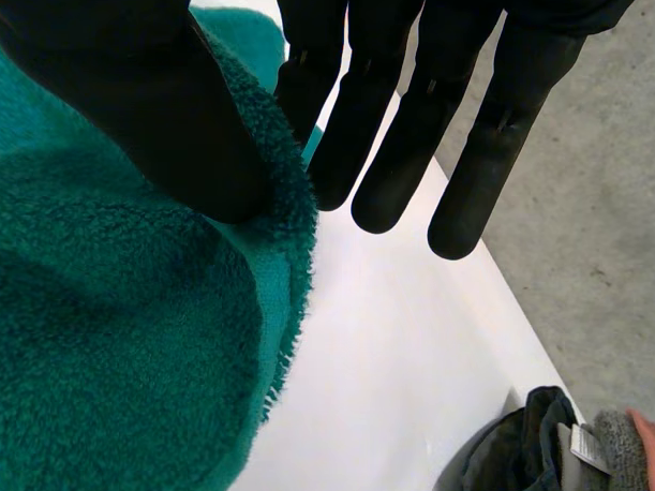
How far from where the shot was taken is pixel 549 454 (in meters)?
0.287

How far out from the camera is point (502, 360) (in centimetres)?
45.2

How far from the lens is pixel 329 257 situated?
0.301 metres

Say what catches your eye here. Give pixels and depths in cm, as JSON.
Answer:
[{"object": "dark grey garment", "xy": [518, 452], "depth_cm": 32.0}]

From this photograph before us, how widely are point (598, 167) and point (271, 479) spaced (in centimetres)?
51.1

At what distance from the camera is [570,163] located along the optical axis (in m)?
0.519

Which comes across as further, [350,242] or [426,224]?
[426,224]

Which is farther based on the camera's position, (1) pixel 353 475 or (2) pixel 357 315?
(2) pixel 357 315

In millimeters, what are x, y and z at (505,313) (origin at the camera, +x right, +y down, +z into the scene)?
(224, 86, 534)

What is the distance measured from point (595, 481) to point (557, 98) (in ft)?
1.361

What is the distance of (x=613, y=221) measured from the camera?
514 mm

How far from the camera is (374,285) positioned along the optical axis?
32.7cm

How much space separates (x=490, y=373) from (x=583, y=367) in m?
0.261

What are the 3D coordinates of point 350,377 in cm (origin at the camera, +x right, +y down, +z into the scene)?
(1.4, 8.2, 26.0)

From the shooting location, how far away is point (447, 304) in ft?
1.348

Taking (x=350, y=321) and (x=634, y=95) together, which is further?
(x=634, y=95)

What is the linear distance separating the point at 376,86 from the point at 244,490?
0.170m

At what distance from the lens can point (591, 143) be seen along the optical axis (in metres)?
0.503
